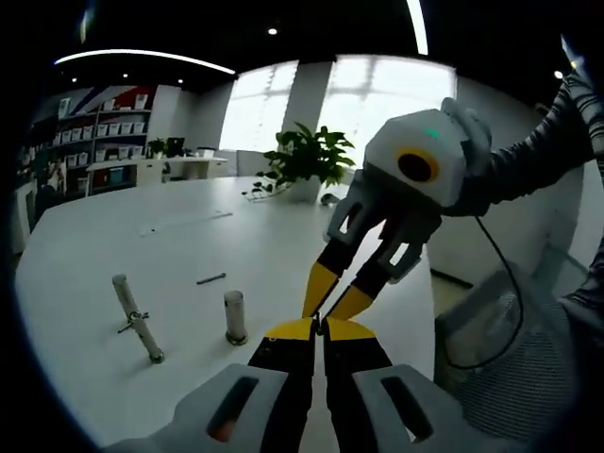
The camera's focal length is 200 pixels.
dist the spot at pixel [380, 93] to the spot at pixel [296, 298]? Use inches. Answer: 113.8 inches
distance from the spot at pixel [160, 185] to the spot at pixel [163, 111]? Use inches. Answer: 190.1 inches
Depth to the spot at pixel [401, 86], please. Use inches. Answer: 78.8 inches
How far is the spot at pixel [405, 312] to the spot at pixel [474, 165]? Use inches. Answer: 10.5 inches
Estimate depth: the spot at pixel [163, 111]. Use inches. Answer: 128.4 inches
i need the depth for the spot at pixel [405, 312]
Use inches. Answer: 11.4 inches
